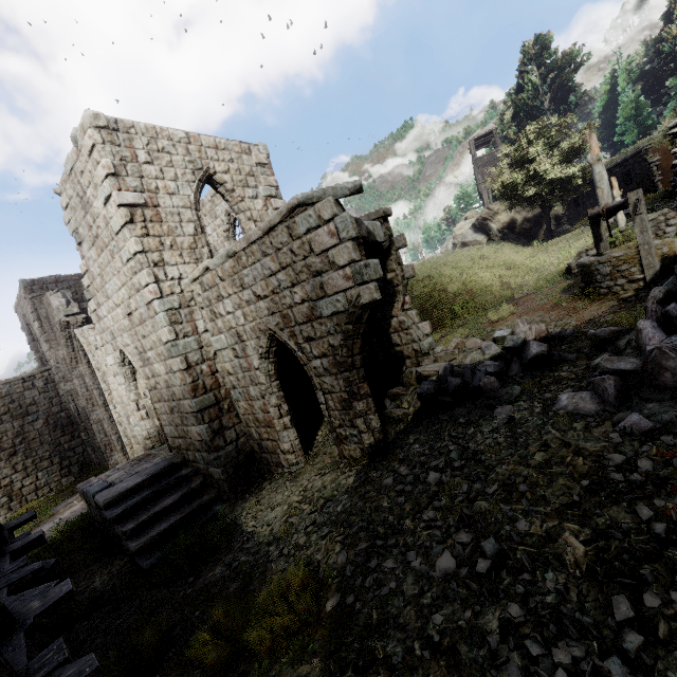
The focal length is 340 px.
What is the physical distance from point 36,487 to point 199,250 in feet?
54.6

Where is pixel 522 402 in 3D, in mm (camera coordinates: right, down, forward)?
(3338, 1164, 6156)

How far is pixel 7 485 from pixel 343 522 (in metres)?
19.9

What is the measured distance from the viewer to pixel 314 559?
17.2 ft

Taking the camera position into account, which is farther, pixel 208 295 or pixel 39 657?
pixel 208 295

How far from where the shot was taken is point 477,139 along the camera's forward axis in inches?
1572

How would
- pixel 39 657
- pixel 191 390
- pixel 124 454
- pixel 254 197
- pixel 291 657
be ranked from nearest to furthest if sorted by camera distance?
pixel 291 657 < pixel 39 657 < pixel 191 390 < pixel 254 197 < pixel 124 454

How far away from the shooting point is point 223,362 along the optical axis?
32.8ft

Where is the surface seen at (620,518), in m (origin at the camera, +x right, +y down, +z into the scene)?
(2.89, 1.85, 3.47)

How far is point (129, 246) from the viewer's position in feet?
29.8

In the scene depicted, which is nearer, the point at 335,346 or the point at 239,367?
the point at 335,346

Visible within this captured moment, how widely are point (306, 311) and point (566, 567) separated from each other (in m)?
5.69

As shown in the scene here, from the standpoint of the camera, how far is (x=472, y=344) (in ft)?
28.7

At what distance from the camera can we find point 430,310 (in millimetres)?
15875

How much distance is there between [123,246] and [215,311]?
10.2 ft

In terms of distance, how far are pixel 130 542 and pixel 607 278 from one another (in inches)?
531

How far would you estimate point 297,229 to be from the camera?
6.80 metres

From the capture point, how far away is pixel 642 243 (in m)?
7.66

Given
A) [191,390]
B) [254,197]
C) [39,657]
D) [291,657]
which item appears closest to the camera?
[291,657]

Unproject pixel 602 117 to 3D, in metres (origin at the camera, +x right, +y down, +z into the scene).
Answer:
(31.60, -26.41, 40.53)

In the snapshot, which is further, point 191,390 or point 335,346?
point 191,390

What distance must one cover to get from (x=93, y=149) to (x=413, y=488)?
11223mm

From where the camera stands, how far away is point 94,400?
55.0 ft
